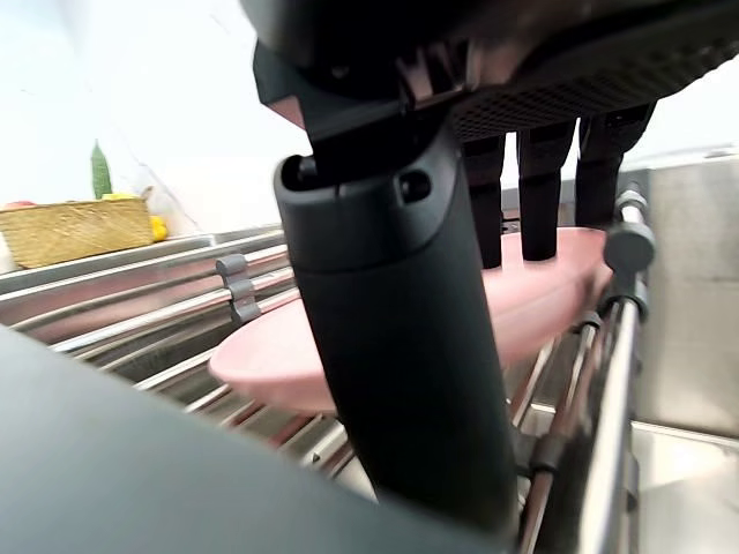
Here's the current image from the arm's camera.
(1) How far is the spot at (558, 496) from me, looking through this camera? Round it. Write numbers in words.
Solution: Seven centimetres.
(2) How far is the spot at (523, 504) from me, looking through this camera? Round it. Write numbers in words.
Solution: Seven centimetres.
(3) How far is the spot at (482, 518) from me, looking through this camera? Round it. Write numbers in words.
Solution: Seven centimetres.
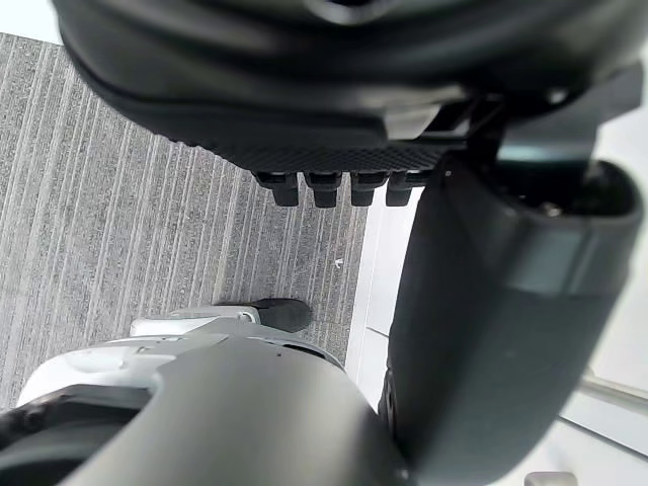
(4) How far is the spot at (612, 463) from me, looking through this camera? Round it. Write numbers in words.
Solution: Sixteen centimetres.
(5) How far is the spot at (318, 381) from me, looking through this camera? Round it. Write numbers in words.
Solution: Nine centimetres.
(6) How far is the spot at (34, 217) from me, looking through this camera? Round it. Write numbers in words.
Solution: Fifty-five centimetres.
